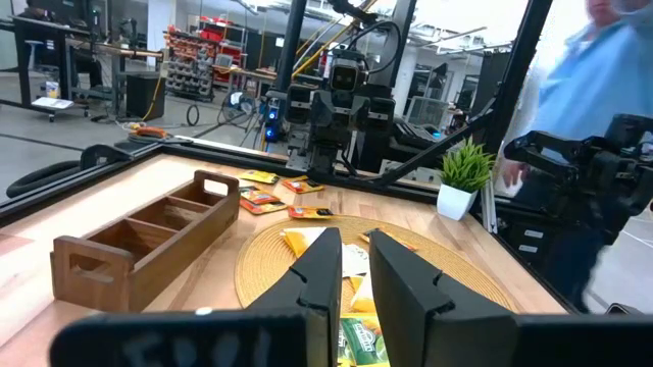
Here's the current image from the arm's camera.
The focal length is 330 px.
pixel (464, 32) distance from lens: 123.1 in
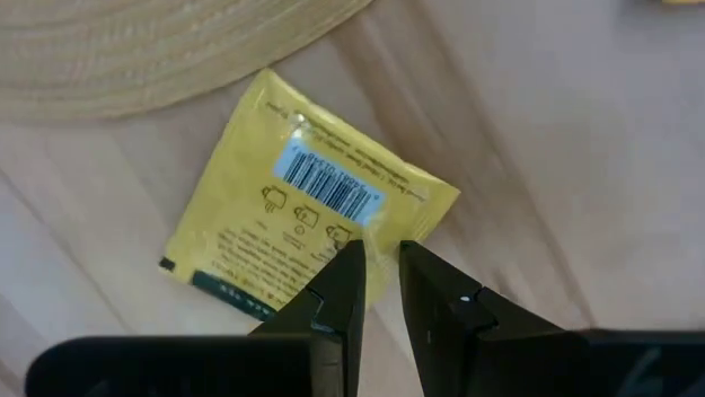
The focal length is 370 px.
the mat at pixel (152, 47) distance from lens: 4.0 in
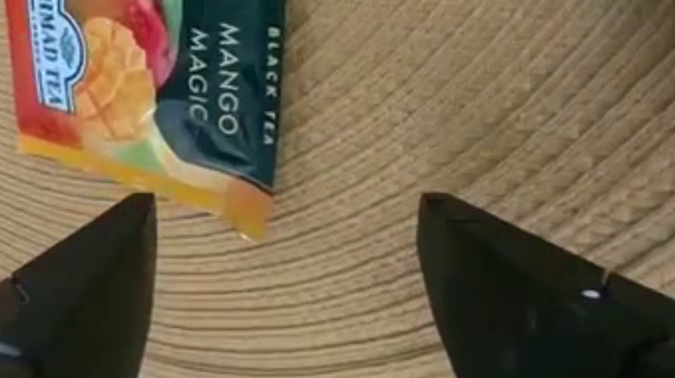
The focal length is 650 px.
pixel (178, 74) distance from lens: 5.1 in
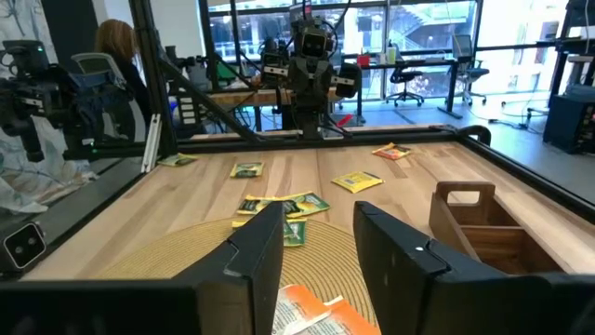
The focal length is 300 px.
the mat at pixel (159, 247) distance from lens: 15.9 in
